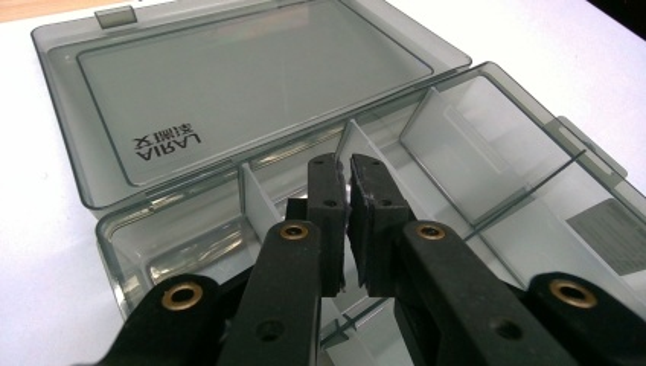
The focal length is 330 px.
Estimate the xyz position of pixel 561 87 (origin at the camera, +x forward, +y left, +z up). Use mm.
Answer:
(250, -182, 73)

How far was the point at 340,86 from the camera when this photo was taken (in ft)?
0.63

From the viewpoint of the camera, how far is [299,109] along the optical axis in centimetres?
17.9

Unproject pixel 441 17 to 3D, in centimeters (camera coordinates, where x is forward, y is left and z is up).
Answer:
(26.6, -9.6, 13.4)

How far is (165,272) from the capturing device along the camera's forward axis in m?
0.13

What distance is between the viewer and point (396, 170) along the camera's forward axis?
0.585 feet

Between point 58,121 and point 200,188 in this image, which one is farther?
point 58,121

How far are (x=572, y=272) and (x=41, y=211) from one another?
22.0 cm

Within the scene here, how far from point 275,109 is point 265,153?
0.06 meters

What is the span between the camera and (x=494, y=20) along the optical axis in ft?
0.92

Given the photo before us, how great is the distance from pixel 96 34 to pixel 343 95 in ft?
0.47

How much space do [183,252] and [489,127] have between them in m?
0.17

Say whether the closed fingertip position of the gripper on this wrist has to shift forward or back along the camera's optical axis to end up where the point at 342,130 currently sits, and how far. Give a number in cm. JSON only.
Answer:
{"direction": "forward", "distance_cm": 2.9}

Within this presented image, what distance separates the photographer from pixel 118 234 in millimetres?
103

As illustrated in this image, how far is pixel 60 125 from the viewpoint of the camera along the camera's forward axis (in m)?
0.15

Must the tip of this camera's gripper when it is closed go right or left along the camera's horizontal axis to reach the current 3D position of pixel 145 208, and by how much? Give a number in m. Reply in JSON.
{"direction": "left", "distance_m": 0.069}

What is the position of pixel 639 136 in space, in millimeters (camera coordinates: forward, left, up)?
(237, -228, 34)

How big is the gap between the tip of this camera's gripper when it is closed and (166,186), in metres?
0.06

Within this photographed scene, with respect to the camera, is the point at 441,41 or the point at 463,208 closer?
the point at 463,208

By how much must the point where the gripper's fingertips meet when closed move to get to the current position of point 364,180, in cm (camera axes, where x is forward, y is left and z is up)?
(-2.4, -0.1, 0.3)

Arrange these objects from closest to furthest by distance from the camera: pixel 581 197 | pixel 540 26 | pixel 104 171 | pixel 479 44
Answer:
pixel 104 171 < pixel 581 197 < pixel 479 44 < pixel 540 26

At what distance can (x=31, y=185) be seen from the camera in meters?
0.14

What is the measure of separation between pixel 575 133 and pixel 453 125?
0.07m

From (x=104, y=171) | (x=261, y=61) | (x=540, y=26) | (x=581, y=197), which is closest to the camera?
(x=104, y=171)

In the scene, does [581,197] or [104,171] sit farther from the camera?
[581,197]

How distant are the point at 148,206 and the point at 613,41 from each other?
40.2 cm

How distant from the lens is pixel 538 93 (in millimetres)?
240
